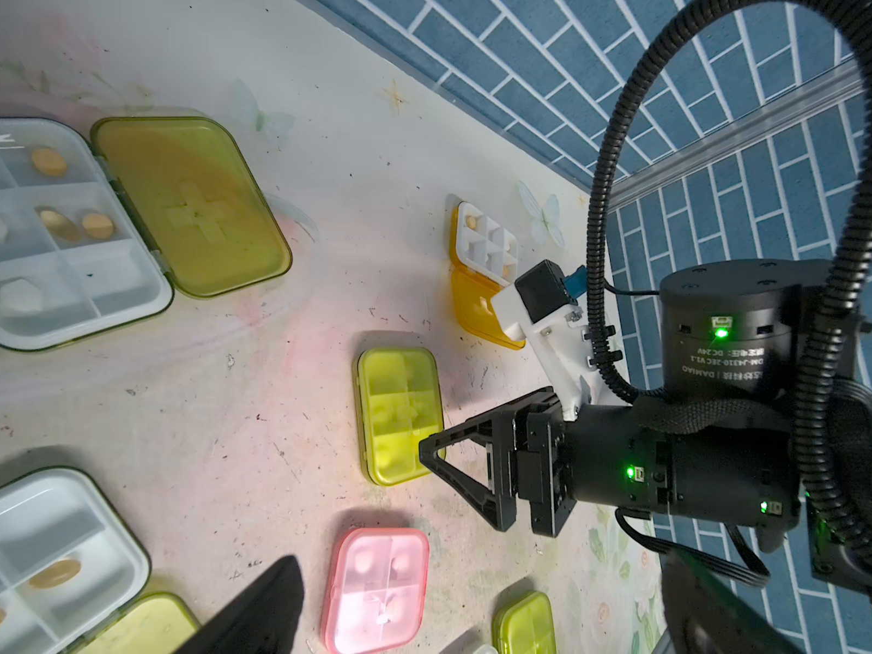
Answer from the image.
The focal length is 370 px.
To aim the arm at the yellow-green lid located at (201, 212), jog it 17 cm to the left and 6 cm up.
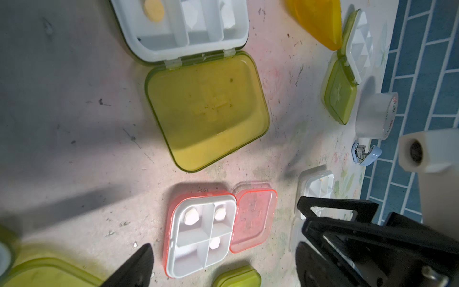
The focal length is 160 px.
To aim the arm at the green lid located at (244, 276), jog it 3 cm to the right and 13 cm down.
